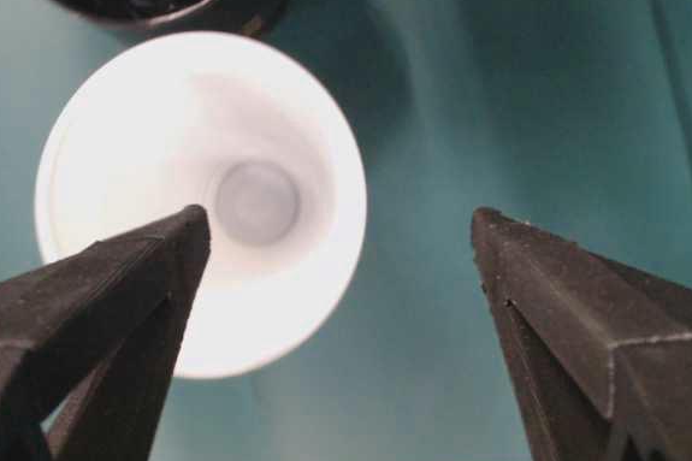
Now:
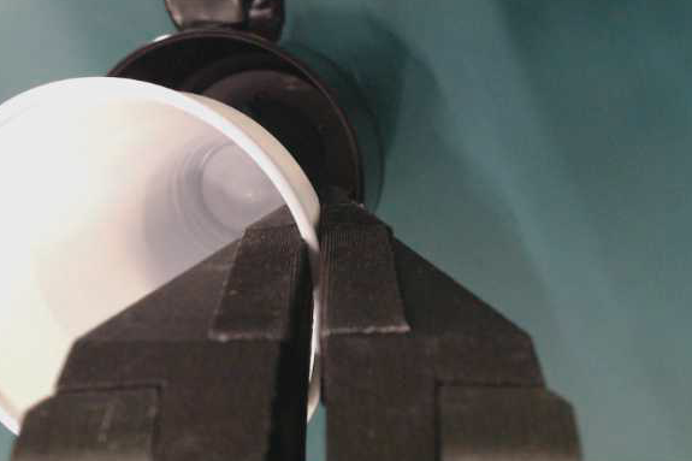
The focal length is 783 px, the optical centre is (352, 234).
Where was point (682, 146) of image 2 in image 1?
[578, 14]
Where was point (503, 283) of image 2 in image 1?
[399, 116]
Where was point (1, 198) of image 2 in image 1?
out of view
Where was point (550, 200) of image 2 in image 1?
[455, 43]
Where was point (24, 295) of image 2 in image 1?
out of view
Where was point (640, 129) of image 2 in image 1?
out of view
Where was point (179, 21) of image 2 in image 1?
out of view
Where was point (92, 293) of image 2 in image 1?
out of view
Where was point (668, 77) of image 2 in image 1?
out of view
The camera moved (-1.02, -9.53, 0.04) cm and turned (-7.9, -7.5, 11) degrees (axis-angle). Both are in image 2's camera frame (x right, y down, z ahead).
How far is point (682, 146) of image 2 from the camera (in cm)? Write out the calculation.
Same point in image 1: (578, 14)
Lens distortion: small
Without the rotation = (578, 14) rotated by (7.9, 7.5, -11) degrees = (647, -176)
Disparity in y = -176 − 146 = -322 px
Pixels from centre = -176 − 234 = -410 px
Depth = (focal length × move down − pixels from centre × move ahead) ÷ disparity = (783 × (-9.53) − (-410) × 0.04) ÷ (-322) = (-7461.99 − (-16.4)) ÷ (-322) = -7445.59 ÷ (-322) = 23.1 cm
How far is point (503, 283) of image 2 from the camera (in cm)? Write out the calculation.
Same point in image 1: (399, 116)
Lens distortion: small
Without the rotation = (399, 116) rotated by (7.9, 7.5, -11) degrees = (471, -17)
Disparity in y = -17 − 283 = -300 px
Pixels from centre = -17 − 234 = -251 px
Depth = (focal length × move down − pixels from centre × move ahead) ÷ disparity = (783 × (-9.53) − (-251) × 0.04) ÷ (-300) = (-7461.99 − (-10.04)) ÷ (-300) = -7451.95 ÷ (-300) = 24.8 cm
